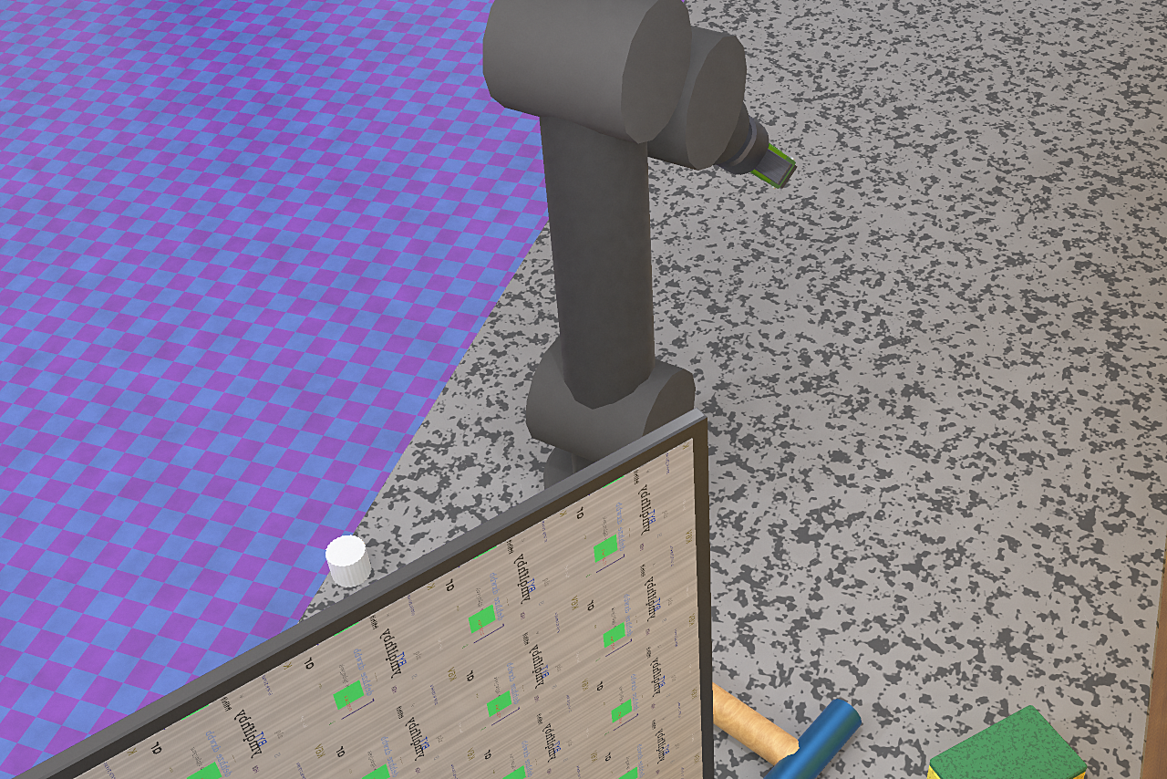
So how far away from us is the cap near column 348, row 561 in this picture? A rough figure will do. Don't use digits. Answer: One hundred sixteen centimetres.
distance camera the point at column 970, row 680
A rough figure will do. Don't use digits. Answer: One hundred seven centimetres.
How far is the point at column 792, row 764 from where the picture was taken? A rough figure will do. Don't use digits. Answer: One hundred centimetres.
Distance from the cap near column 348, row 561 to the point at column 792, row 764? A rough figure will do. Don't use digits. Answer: Forty centimetres.
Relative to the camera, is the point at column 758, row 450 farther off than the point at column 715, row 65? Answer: Yes.
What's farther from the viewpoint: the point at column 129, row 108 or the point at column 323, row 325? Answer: The point at column 129, row 108.
